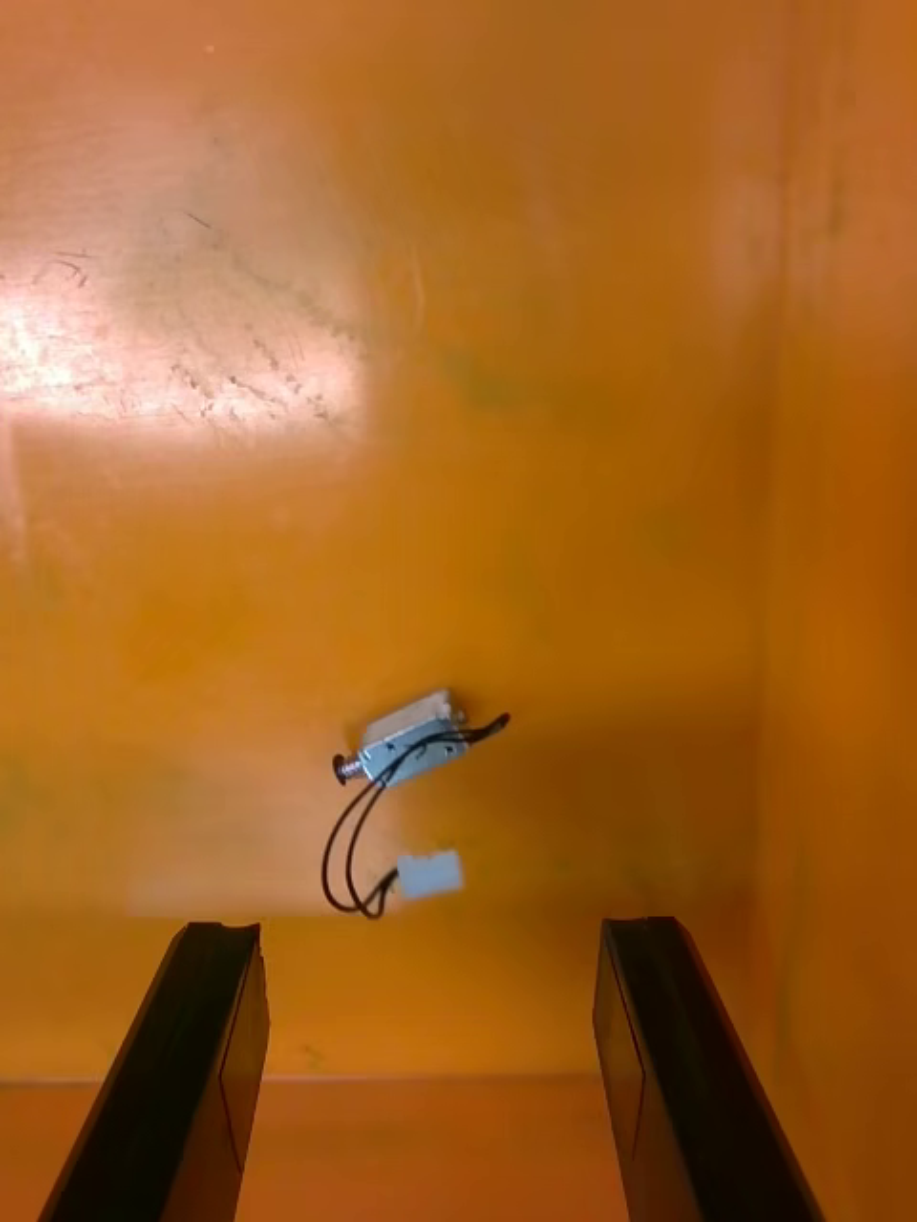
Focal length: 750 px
**From the image, estimate how long the small white connector seen at (438, 871) really is. I need it in cm. Tell me briefly.**
Probably 1.5 cm.

**How much distance separates the camera from the small white connector seen at (438, 871)? I need it in cm. Tell me briefly.**
Maybe 17.1 cm.

